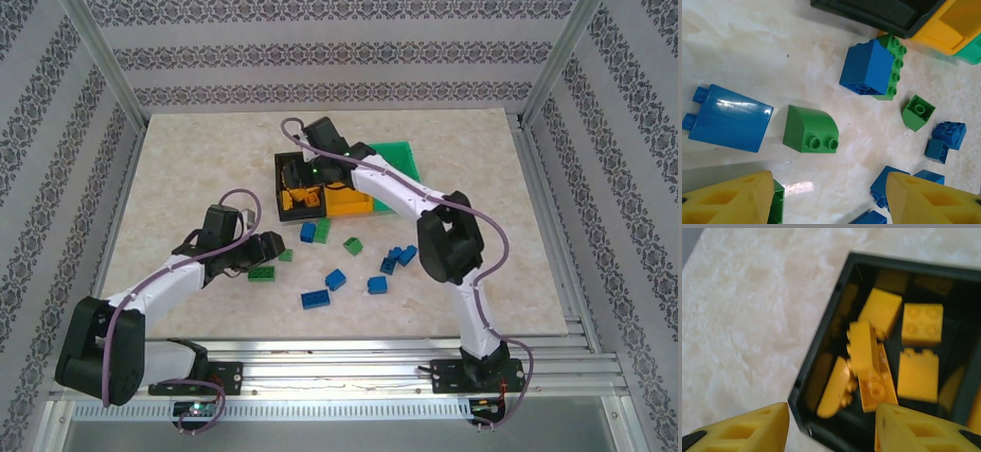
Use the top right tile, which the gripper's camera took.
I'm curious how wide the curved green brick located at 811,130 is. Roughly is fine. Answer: 4 centimeters
